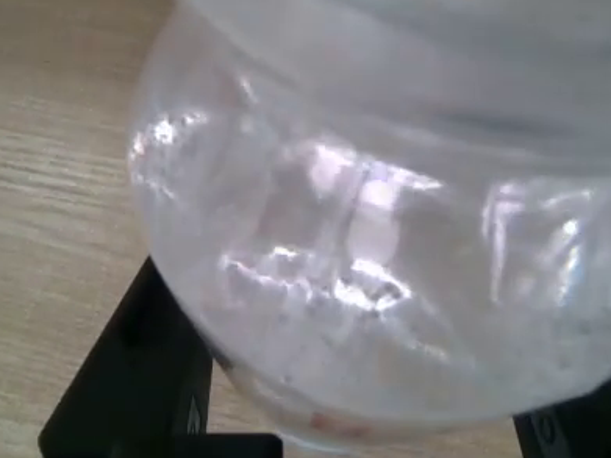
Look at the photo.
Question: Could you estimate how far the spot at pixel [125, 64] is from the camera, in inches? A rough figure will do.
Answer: 9 inches.

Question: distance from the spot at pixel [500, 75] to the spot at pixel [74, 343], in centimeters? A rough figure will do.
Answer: 22 centimeters.

